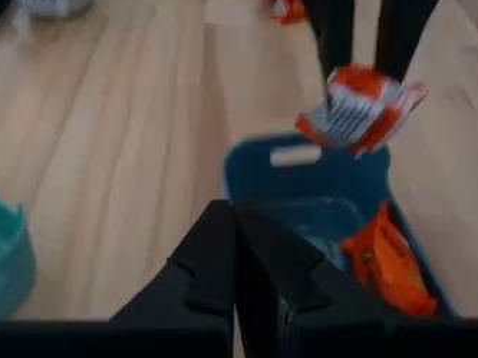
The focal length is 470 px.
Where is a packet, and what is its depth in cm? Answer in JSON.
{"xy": [361, 110], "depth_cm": 17.5}
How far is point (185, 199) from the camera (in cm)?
33.8
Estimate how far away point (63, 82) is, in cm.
45.0
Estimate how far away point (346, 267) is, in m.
0.287
